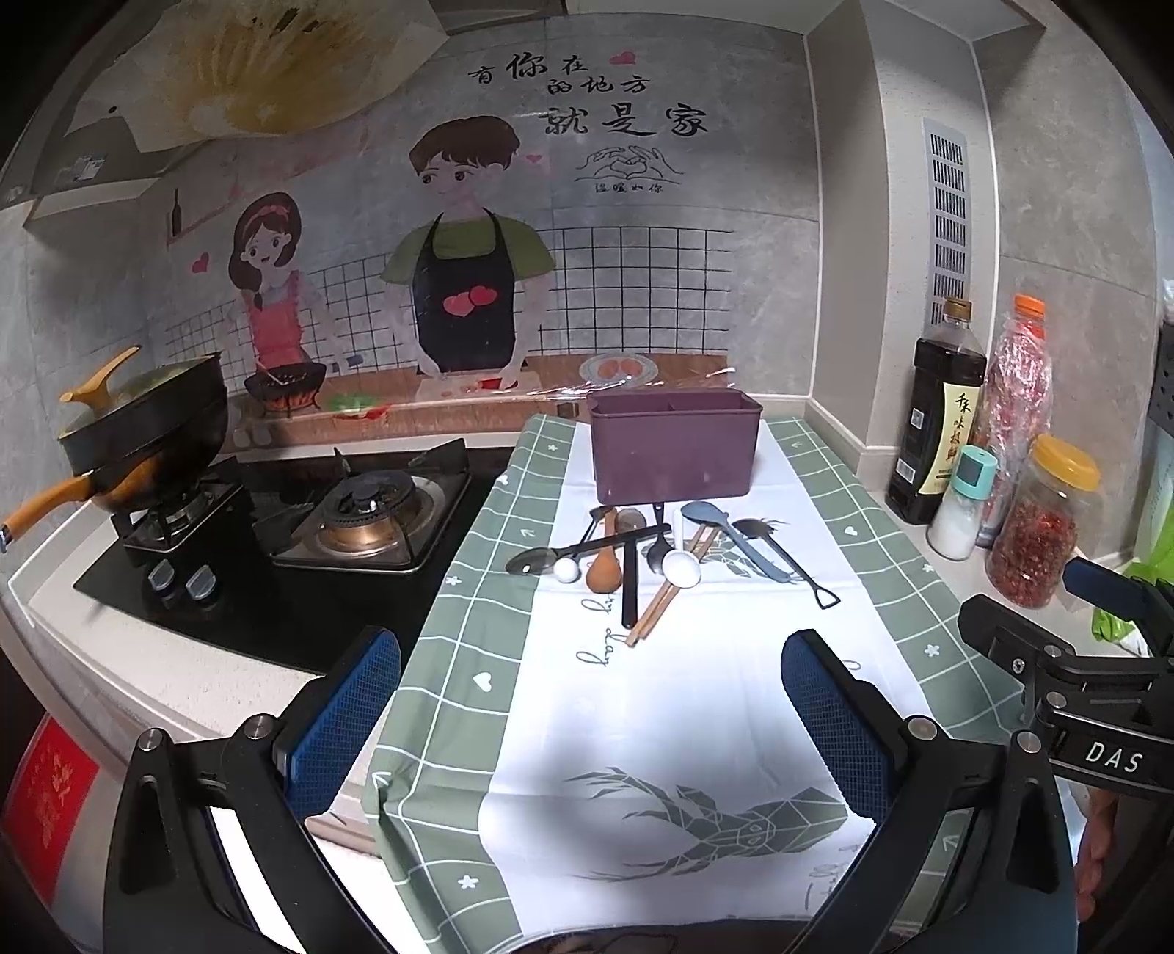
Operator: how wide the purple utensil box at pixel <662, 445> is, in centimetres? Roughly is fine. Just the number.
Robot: 18
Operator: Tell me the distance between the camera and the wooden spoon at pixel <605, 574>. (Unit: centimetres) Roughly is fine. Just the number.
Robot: 39
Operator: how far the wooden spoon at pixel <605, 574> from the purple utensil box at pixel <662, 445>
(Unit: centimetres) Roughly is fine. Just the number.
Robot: 16
